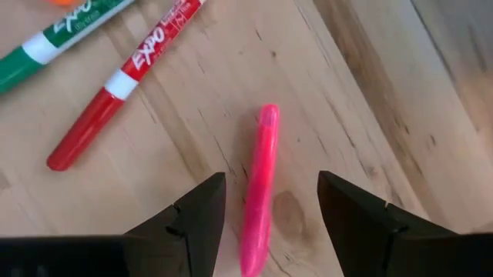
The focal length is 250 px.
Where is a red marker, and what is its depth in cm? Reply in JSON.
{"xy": [116, 88], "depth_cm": 11.8}
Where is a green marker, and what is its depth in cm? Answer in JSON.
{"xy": [58, 35], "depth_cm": 11.6}
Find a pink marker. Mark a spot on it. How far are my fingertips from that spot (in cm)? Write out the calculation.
Where the fingertips would meet: at (276, 180), depth ≈ 10.9 cm
Pink marker: at (259, 185), depth ≈ 12.5 cm
Ahead = object depth - fingertip depth = 12.5 - 10.9 = 1.6 cm
Right of the fingertips ≈ -0.7 cm
Down from the fingertips ≈ 0.5 cm
Distance = √(ahead² + right² + down²) = √(1.6² + (-0.7)² + 0.5²) = 1.8 cm
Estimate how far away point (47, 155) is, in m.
0.130
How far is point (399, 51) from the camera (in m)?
0.129
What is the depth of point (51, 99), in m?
0.128
